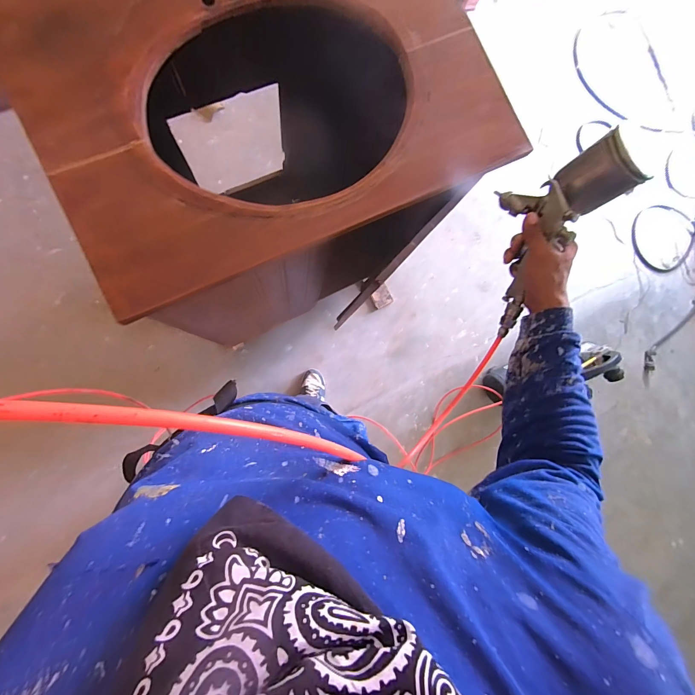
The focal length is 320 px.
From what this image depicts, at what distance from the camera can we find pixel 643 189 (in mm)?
1961

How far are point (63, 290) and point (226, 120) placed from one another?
1.105 m

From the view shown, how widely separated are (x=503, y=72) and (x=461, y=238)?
51.14 inches

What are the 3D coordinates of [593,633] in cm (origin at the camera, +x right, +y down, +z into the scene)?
(12.9, 15.0, 16.8)

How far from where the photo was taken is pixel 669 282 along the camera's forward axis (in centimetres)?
190.4

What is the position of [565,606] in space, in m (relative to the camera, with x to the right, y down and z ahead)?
(0.123, 0.147, 0.181)

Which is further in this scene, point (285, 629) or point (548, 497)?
point (548, 497)

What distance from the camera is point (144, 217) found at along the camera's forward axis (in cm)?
52.0

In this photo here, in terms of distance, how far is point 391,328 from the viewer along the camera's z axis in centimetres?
157.8

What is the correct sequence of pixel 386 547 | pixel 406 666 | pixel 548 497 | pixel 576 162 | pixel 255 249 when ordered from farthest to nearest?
pixel 255 249 → pixel 576 162 → pixel 548 497 → pixel 386 547 → pixel 406 666

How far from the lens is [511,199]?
1.582 ft

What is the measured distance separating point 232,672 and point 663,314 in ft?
8.617

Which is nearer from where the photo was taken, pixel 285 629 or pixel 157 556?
pixel 285 629

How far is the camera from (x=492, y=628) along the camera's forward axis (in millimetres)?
168

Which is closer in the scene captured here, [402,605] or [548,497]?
[402,605]

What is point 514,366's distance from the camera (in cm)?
46.5

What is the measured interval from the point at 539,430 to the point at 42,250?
77.26 inches

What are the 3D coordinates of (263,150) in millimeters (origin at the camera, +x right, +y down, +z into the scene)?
(-413, -966, 1570)

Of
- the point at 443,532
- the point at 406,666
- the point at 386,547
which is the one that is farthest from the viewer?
the point at 443,532

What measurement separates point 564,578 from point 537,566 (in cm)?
1.5

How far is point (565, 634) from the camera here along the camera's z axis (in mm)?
168

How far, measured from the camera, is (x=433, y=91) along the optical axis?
0.618m

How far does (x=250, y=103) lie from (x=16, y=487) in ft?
6.744
